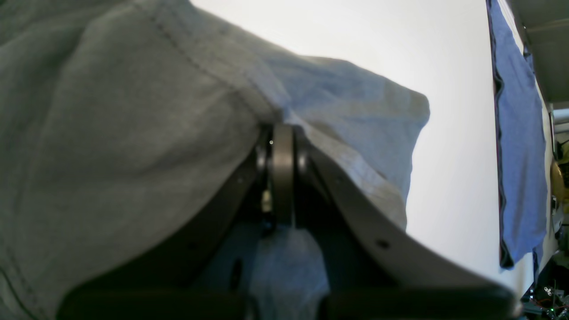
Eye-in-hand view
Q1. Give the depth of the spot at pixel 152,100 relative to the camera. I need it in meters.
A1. about 0.103 meters

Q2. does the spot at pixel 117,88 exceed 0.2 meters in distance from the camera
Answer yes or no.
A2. no

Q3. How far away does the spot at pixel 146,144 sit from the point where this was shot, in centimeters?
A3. about 10.1 centimeters

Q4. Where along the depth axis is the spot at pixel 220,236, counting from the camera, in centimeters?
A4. about 6.2 centimeters

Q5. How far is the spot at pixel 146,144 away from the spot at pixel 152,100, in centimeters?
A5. about 1.9 centimeters

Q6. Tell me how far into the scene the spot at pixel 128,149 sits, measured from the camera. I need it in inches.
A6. about 3.9 inches

